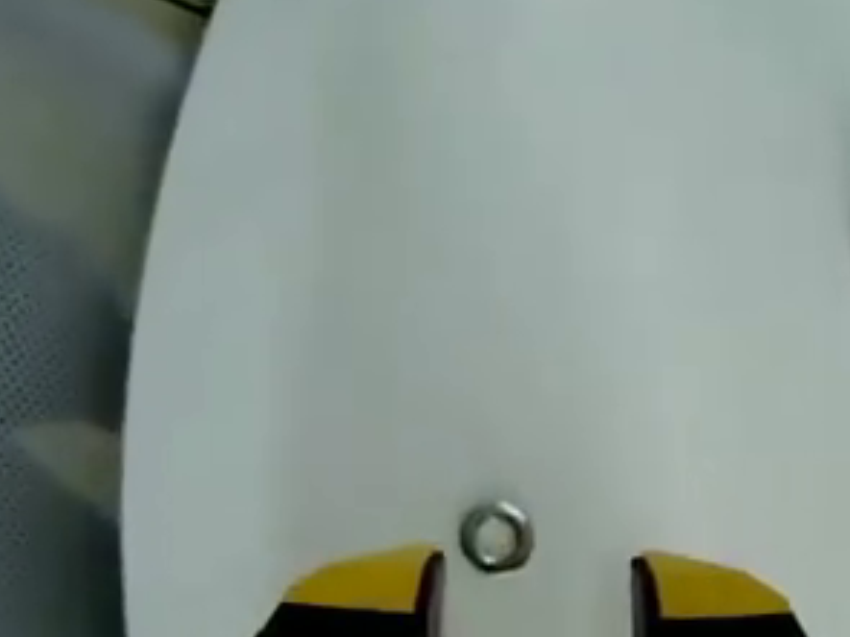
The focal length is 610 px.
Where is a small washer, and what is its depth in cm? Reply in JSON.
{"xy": [494, 531], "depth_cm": 14.9}
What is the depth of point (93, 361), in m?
0.177
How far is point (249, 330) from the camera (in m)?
0.171
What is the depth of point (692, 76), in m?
0.198
